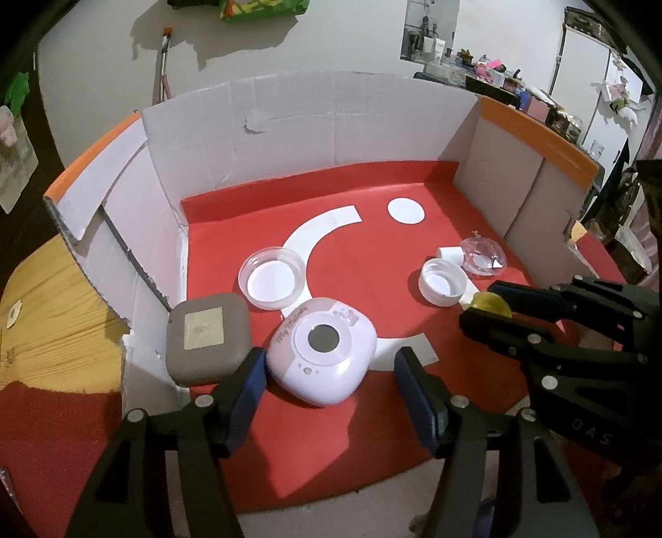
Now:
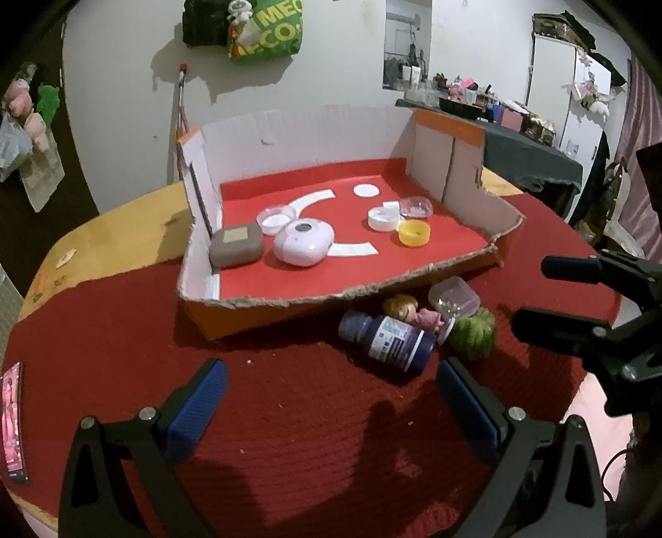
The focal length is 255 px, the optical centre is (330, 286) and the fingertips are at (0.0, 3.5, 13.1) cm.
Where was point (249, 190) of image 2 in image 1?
[229, 205]
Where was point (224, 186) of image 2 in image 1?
[188, 203]
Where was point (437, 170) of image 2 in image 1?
[505, 193]
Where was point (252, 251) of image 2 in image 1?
[233, 369]
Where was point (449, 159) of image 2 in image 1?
[529, 185]
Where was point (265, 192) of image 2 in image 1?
[255, 207]
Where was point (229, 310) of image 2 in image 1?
out of view
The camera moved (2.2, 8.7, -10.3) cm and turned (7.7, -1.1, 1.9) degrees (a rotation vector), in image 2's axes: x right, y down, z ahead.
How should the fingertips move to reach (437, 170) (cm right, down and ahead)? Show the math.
Match in image 1: (505, 193)
Lens distortion: too large to triangulate
Depth ≈ 27.8 cm
Right of the camera ≈ 13.4 cm
Down from the camera ≈ -14.6 cm
From the fingertips = (right, down, depth) − fingertips = (13.4, -14.6, 27.8) − (0.0, 3.5, 13.1) = (13.4, -18.1, 14.7) cm
Between the fingers? no
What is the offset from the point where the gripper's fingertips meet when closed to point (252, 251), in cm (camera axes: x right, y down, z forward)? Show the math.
Match in image 1: (233, 369)
Lens distortion: small
Without the rotation = (233, 369) rotated by (-7.7, 1.1, -1.9) degrees = (237, 411)
Parallax in y = 411 − 251 = 160 px
Pixels from centre = 411 − 286 = 125 px
Depth = (focal length × move down − pixels from centre × move ahead) ÷ parallax = (255 × 8.7 − 125 × (-10.3)) ÷ 160 = (2218.5 − (-1287.5)) ÷ 160 = 3506 ÷ 160 = 21.9 cm
Right of the camera ≈ -7.0 cm
Down from the camera ≈ -3.1 cm
From the fingertips = (right, down, depth) − fingertips = (-7.0, -3.1, 21.9) − (0.0, 3.5, 13.1) = (-7.0, -6.6, 8.8) cm
Between the fingers? no
